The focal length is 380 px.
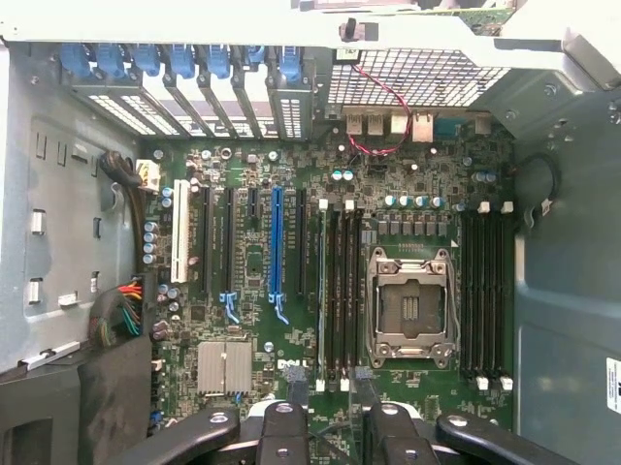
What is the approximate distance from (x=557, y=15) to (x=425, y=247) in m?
0.186

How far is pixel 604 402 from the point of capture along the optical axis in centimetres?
23.4

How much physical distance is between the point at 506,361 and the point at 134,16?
0.367 metres

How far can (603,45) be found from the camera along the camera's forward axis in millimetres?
192

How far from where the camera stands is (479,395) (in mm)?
331

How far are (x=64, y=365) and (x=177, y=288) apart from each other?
0.124m

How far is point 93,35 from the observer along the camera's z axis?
7.34 inches

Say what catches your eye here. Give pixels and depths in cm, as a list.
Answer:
- empty processor socket (409, 305): 33.1 cm
- green motherboard (253, 292): 33.2 cm

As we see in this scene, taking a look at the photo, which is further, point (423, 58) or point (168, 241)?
point (168, 241)

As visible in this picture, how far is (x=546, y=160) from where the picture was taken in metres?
0.286

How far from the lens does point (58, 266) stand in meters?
0.232

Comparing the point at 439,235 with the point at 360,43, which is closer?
the point at 360,43

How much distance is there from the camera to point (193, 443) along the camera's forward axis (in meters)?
0.085

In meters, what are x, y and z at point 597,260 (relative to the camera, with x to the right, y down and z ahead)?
(0.187, 0.015, 0.246)

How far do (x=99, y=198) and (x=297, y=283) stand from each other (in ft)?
0.544

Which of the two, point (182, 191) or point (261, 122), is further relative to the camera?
point (182, 191)

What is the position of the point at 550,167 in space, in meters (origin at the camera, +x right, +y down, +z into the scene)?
(0.180, -0.052, 0.283)

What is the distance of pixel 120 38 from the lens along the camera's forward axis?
0.187 metres
